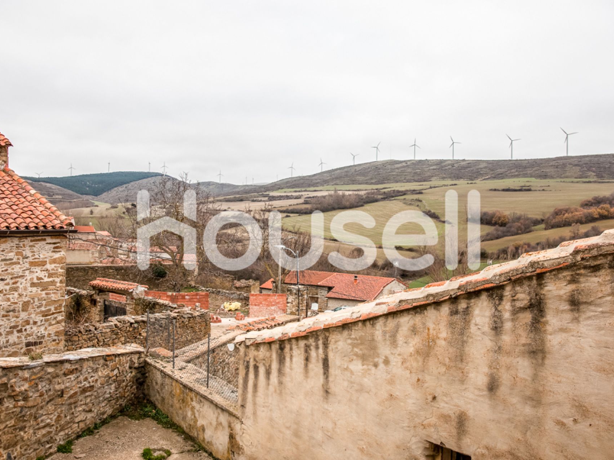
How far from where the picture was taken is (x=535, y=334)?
143 inches

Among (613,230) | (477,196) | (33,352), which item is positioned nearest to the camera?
(613,230)

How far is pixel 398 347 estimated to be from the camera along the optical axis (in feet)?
14.8

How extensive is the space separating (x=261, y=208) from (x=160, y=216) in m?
43.2

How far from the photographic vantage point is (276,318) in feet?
42.7

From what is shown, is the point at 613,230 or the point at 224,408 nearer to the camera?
the point at 613,230

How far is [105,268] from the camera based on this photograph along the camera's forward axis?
80.1ft

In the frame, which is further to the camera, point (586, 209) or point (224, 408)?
point (586, 209)

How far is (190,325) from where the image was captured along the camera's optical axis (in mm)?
13380

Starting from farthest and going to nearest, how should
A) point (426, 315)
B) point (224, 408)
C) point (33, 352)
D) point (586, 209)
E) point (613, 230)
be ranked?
1. point (586, 209)
2. point (33, 352)
3. point (224, 408)
4. point (426, 315)
5. point (613, 230)

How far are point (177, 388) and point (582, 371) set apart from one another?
7001 mm

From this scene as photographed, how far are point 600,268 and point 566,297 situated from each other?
1.19 feet

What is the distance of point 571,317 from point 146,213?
2768 centimetres

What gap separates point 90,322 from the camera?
16.1 m

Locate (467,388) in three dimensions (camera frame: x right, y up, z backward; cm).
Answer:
(160, -159, -404)

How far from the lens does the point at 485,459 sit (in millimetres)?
3957

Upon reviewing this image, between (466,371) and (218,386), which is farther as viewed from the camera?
(218,386)

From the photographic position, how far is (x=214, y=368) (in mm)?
10211

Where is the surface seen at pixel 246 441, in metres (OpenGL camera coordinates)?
(-0.93, -3.21, -6.16)

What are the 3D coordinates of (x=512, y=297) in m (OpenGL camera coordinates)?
(1.89, -0.63, -3.72)

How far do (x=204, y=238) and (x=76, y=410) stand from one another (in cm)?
2036

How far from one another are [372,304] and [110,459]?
18.0 feet

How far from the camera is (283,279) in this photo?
1435 inches
